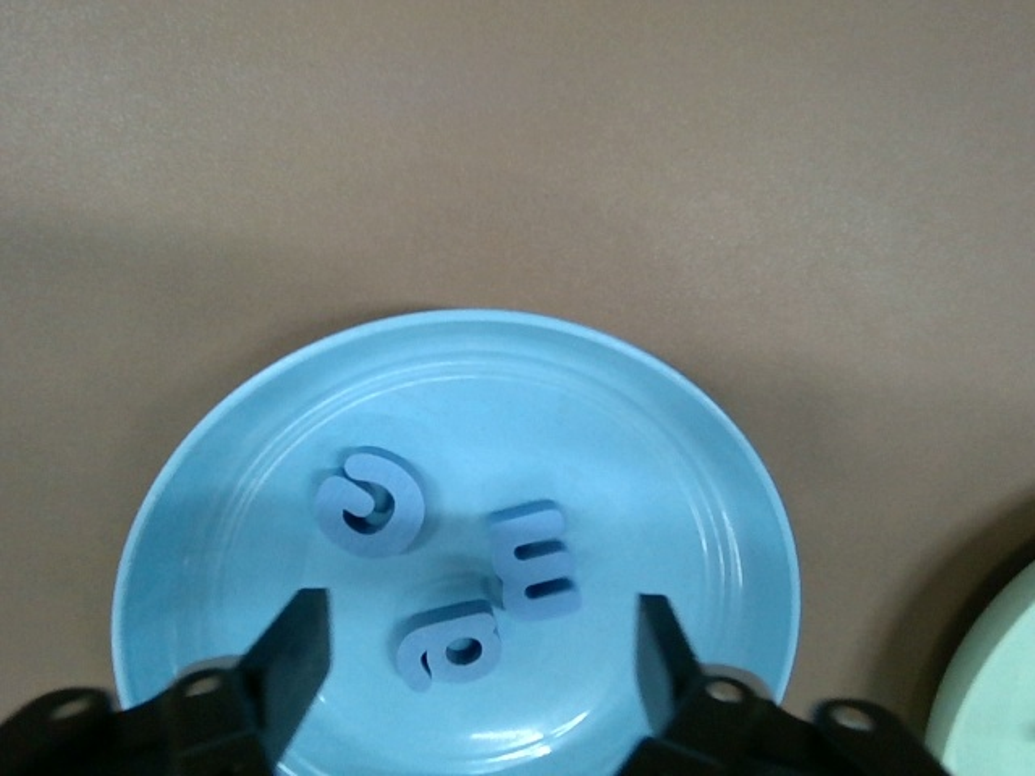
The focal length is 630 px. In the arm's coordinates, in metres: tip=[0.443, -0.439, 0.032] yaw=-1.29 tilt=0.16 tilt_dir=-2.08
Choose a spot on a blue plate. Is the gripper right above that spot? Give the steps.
Blue plate: pixel (508, 411)
Where the gripper would land: (477, 572)
Gap right in the image: about 0.011 m
Gap up in the image: about 0.052 m
Image right, in the arm's axes = (cos(yaw), sin(yaw)) = (cos(-1.29), sin(-1.29)) = (0.277, -0.961)
Image up, in the arm's axes = (-sin(yaw), cos(yaw)) = (0.961, 0.277)
Move = gap right * image right + gap up * image up = 0.011 * (0.277, -0.961) + 0.052 * (0.961, 0.277) = (0.053, 0.004) m
New position = tip + move = (0.443, -0.439) + (0.053, 0.004) = (0.496, -0.435) m
Distance to move = sqrt(0.053^2 + 0.004^2) = 0.053 m
Lined up (within 0.02 m)? 0.053 >= 0.02, so no
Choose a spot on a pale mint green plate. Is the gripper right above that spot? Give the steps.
Pale mint green plate: pixel (982, 715)
Where the gripper would land: (477, 572)
Gap right in the image: about 0.180 m
Gap up in the image: about -0.070 m
Image right, in the arm's axes = (cos(yaw), sin(yaw)) = (cos(-1.29), sin(-1.29)) = (0.277, -0.961)
Image up, in the arm's axes = (-sin(yaw), cos(yaw)) = (0.961, 0.277)
Move = gap right * image right + gap up * image up = 0.180 * (0.277, -0.961) + (-0.070) * (0.961, 0.277) = (-0.017, -0.192) m
New position = tip + move = (0.443, -0.439) + (-0.017, -0.192) = (0.426, -0.631) m
Distance to move = sqrt((-0.017)^2 + (-0.192)^2) = 0.193 m
Lined up (within 0.02 m)? 0.193 >= 0.02, so no
